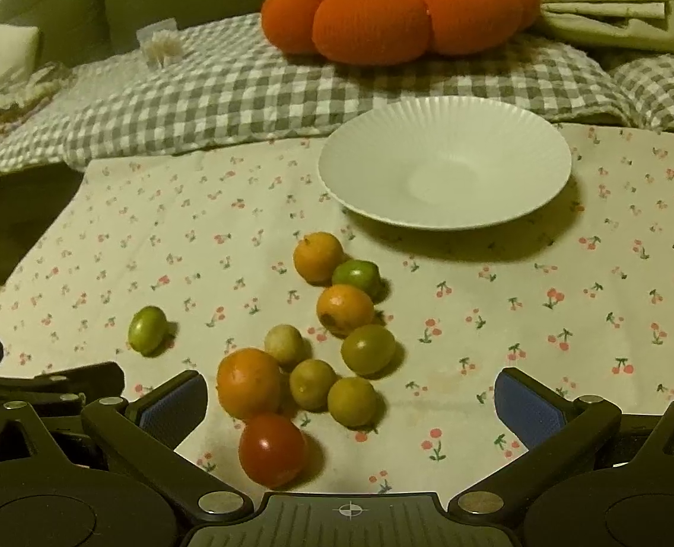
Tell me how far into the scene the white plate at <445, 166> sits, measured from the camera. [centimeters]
about 38.7 centimeters
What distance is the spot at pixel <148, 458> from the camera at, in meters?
about 0.068 meters
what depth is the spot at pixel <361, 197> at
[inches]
about 13.3 inches
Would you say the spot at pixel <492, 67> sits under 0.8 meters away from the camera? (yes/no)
yes
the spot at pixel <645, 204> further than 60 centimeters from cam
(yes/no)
no
